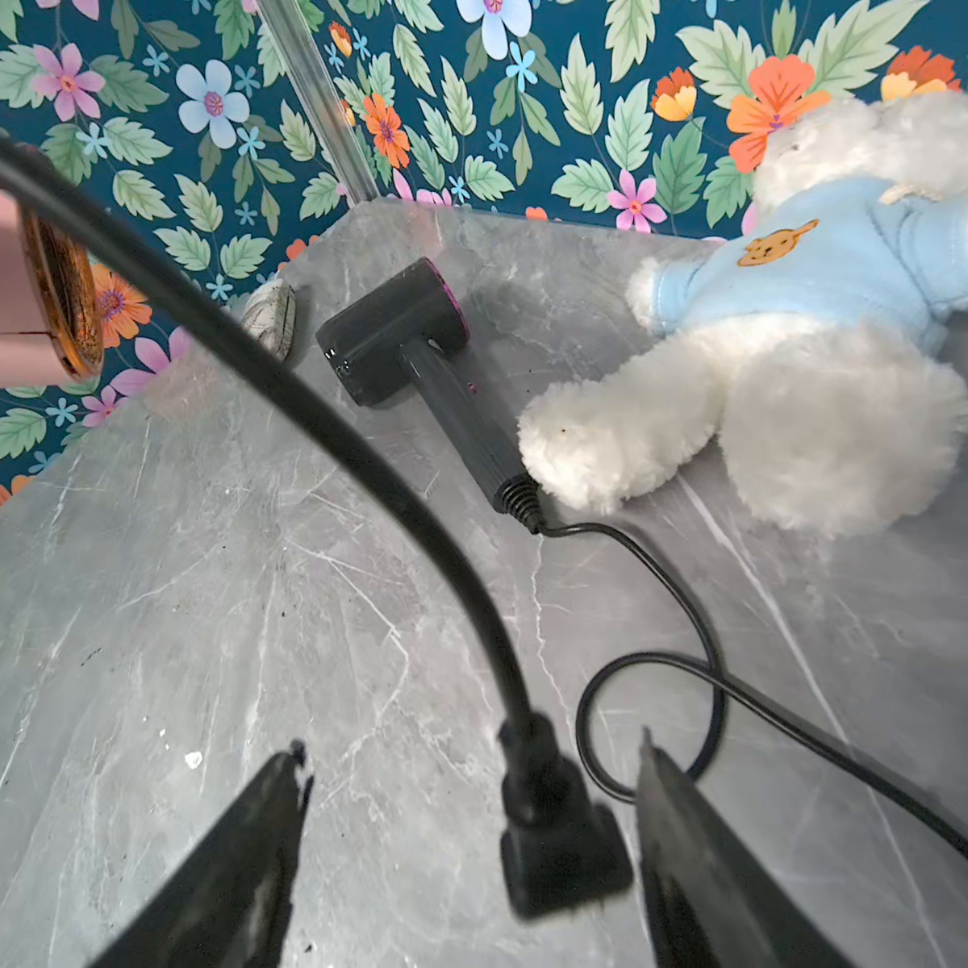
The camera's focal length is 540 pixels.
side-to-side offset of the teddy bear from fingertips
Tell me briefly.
21.8cm right.

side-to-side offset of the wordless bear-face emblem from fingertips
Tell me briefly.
17.0cm right.

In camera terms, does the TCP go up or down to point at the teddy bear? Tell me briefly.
Up, in the image.

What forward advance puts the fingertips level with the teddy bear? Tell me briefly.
The teddy bear: 21.8cm.

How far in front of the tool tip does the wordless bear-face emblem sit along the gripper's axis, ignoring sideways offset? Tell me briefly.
Roughly 24.5cm.

